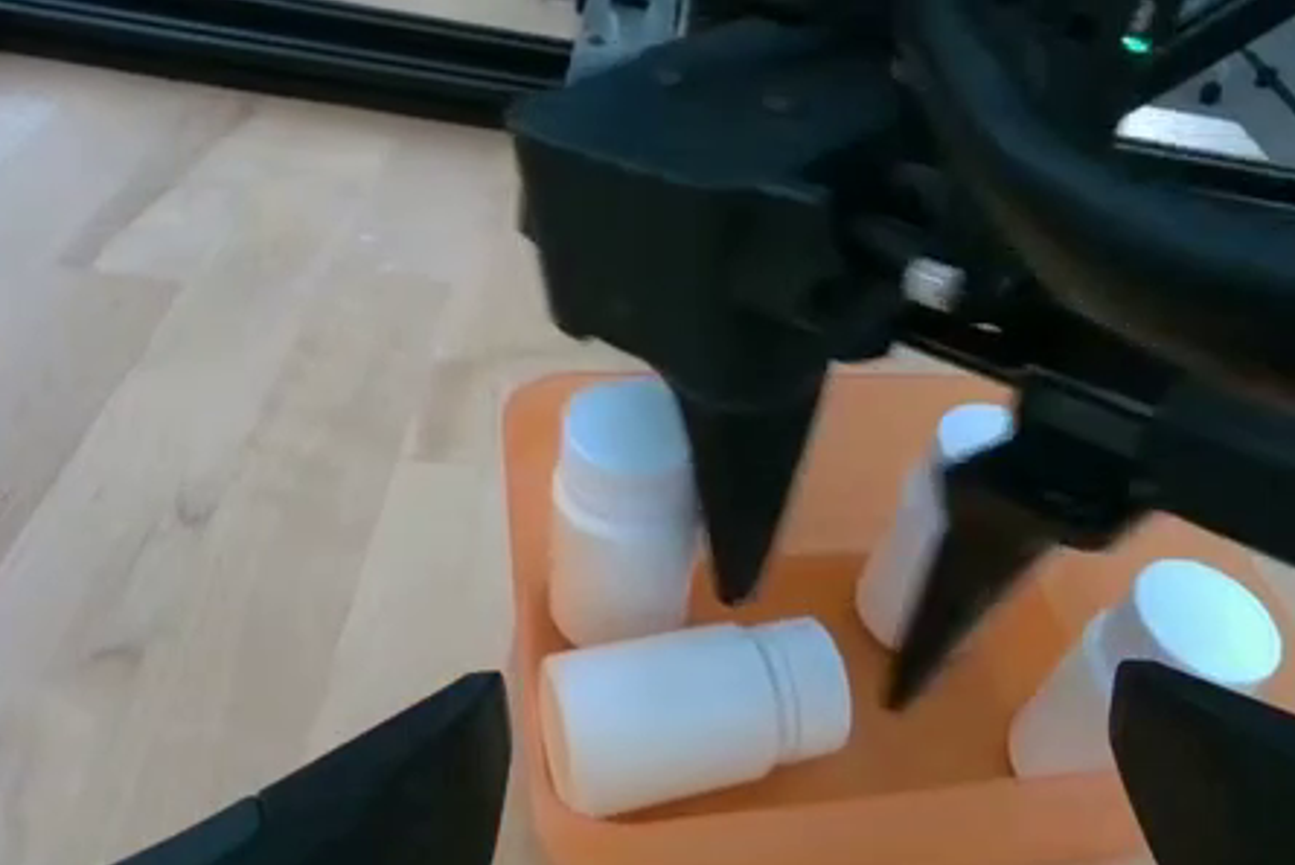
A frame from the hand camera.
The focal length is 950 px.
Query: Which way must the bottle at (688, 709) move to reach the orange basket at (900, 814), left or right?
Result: right
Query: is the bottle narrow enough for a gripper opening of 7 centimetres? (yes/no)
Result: yes
